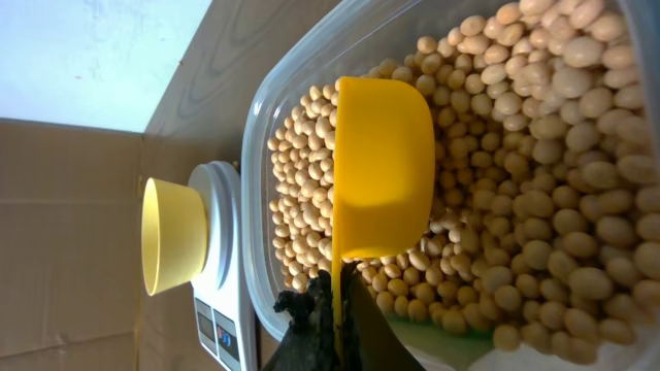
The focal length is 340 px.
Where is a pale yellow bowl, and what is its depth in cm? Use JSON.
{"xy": [175, 230], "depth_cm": 30.4}
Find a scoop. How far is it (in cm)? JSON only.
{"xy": [384, 135], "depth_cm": 9.2}
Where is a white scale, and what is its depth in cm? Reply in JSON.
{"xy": [223, 304], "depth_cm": 33.6}
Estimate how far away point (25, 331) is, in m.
0.853
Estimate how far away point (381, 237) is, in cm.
9.3
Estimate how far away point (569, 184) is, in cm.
8.3
